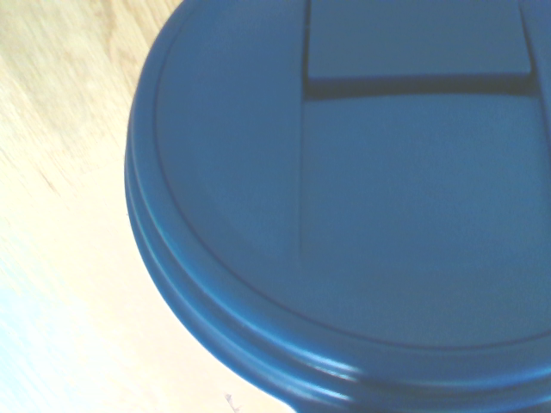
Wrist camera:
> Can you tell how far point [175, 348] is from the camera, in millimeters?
434 millimeters.
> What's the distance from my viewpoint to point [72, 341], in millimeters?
412 millimeters.
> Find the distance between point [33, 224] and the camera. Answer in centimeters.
35.3 centimeters.
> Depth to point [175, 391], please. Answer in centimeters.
46.3 centimeters.
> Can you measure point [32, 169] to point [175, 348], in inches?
7.4 inches.
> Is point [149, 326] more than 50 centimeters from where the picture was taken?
No.
